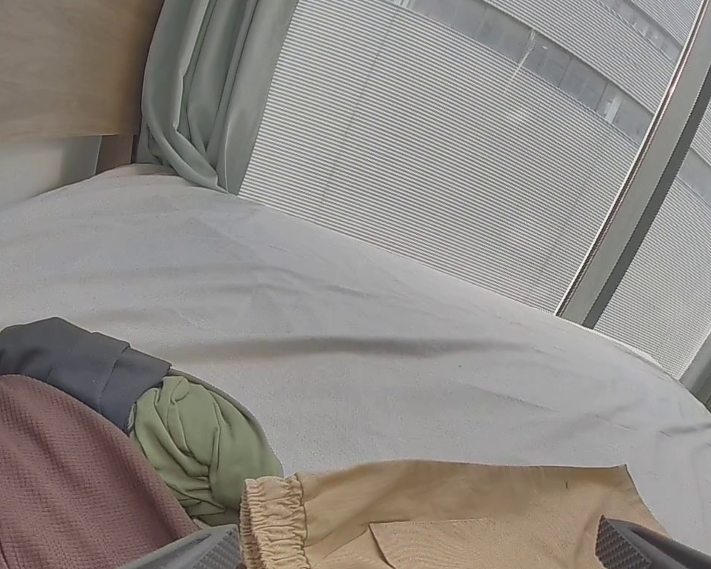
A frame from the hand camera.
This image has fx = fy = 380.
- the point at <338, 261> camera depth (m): 0.866
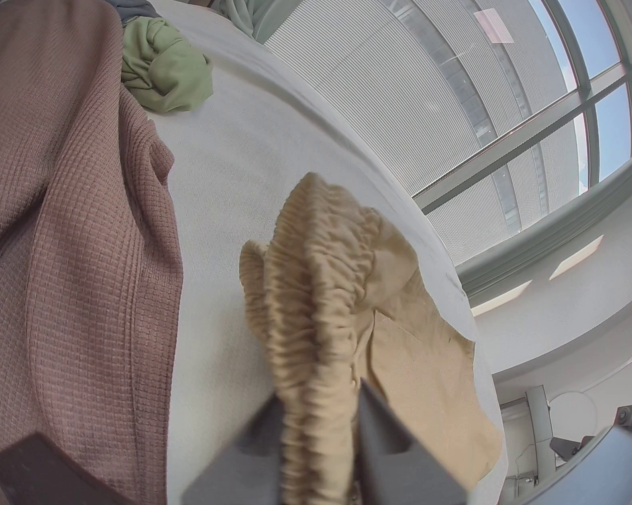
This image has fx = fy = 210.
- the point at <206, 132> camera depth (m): 0.148
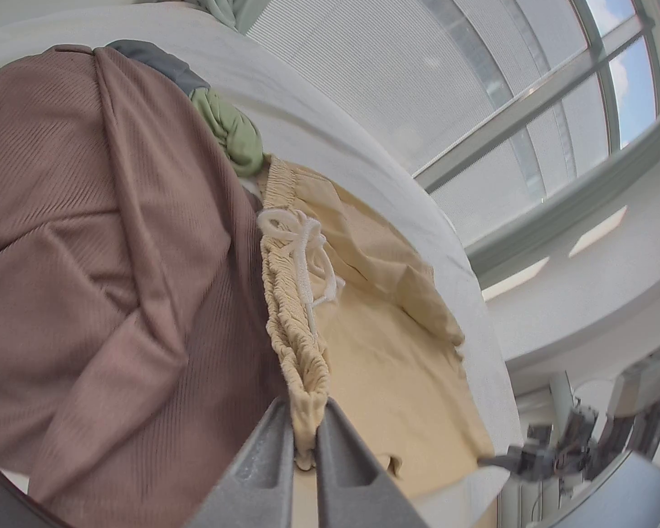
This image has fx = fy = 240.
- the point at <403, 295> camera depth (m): 0.302
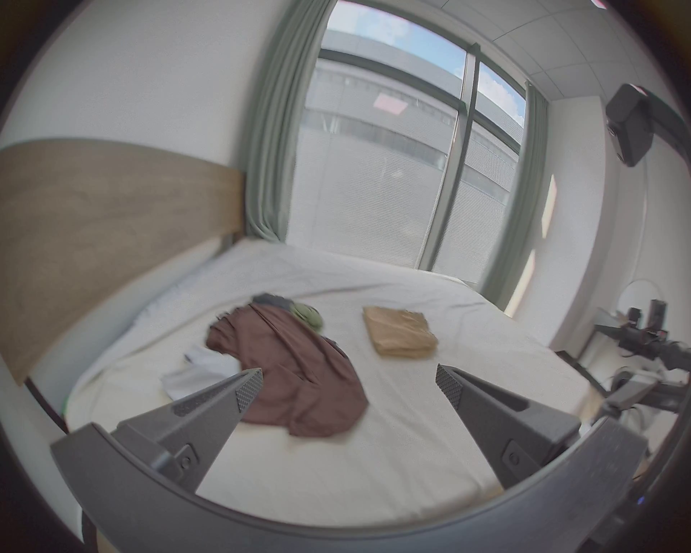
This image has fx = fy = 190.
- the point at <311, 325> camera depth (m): 0.568
